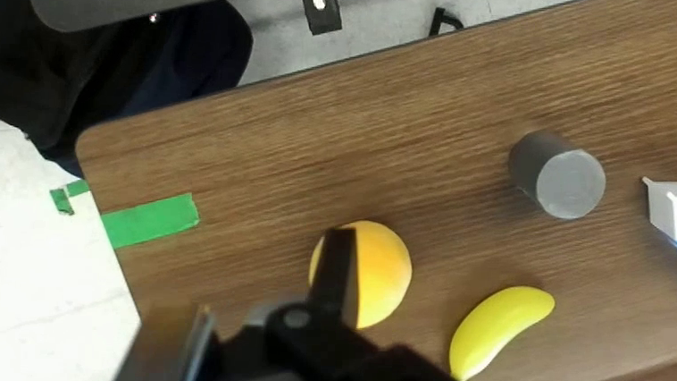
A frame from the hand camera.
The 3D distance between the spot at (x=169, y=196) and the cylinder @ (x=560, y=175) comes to 25.5 centimetres.
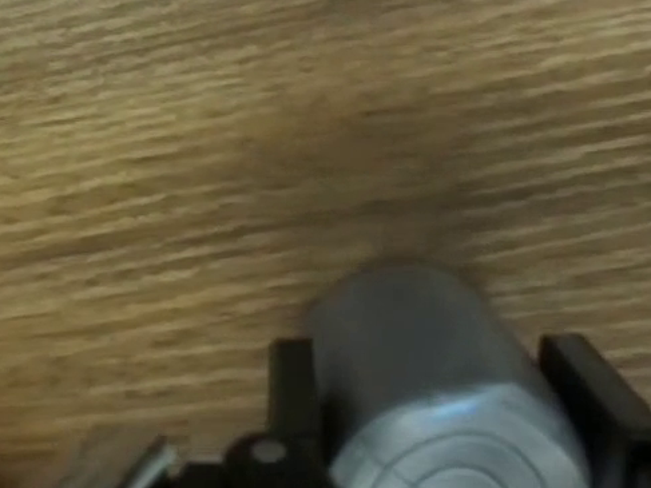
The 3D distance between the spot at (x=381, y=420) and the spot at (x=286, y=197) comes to 7.3 centimetres.
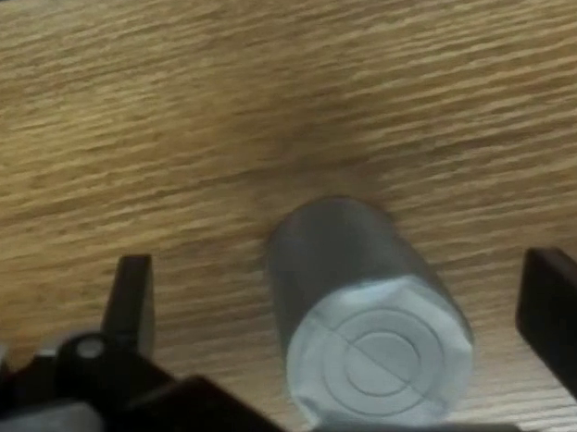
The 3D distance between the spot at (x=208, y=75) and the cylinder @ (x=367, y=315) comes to 9.0 centimetres.
